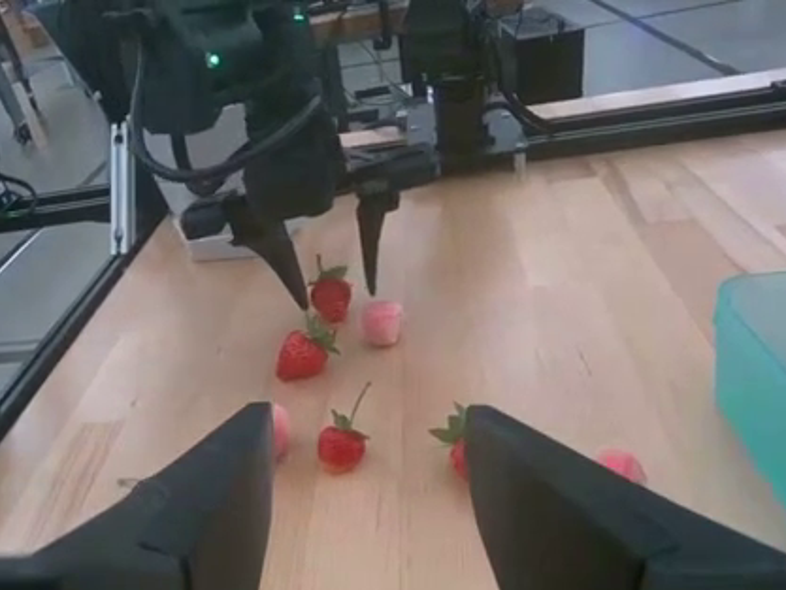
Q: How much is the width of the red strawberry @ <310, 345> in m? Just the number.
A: 0.032
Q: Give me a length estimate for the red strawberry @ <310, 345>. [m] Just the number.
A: 0.047
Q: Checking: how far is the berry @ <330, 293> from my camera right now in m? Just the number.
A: 0.467
